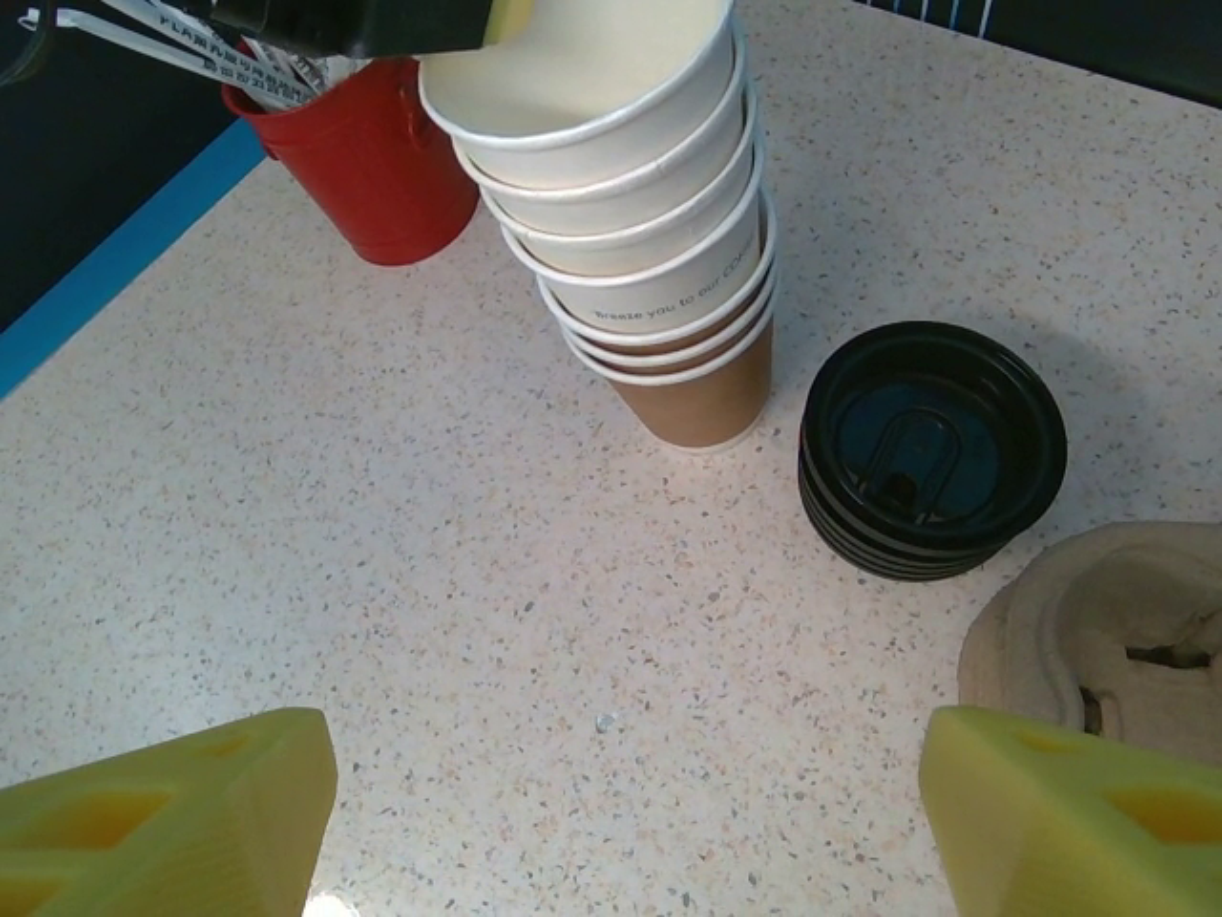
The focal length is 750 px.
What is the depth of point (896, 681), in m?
0.296
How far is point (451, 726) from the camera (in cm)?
33.2
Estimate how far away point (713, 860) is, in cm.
28.6
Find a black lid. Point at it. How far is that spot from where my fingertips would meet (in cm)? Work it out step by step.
Where the fingertips would meet: at (624, 744), depth ~ 9.3 cm
Black lid: at (930, 459), depth ~ 27.8 cm
Forward = object depth - fingertip depth = 27.8 - 9.3 = 18.5 cm
Right of the fingertips ~ 11.7 cm
Down from the fingertips ~ -3.7 cm
Distance = sqrt(forward**2 + right**2 + down**2) = sqrt(18.5**2 + 11.7**2 + (-3.7)**2) = 22.2 cm
